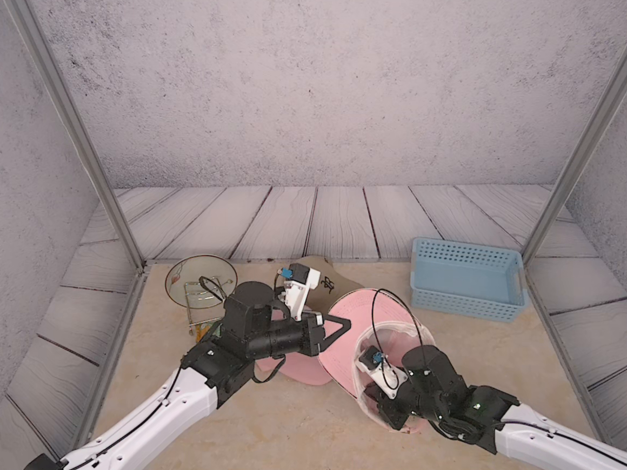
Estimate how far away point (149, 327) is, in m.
1.092
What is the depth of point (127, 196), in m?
1.100
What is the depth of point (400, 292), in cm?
115.1
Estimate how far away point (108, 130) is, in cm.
95.5
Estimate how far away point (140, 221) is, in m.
1.157
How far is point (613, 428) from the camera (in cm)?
92.2
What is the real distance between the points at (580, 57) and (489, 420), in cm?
78.8
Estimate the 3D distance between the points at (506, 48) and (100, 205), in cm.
101.5
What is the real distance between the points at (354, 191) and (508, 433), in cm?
72.6
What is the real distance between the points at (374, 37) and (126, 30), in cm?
49.1
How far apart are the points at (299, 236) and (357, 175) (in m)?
0.255
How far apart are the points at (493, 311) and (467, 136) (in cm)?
44.1
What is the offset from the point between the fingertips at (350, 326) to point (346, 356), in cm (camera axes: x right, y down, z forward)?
-0.7, 5.1, 0.1
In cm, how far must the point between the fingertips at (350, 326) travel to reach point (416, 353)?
12.2
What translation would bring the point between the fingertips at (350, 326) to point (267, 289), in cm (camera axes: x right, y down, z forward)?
-13.2, -6.4, -11.3
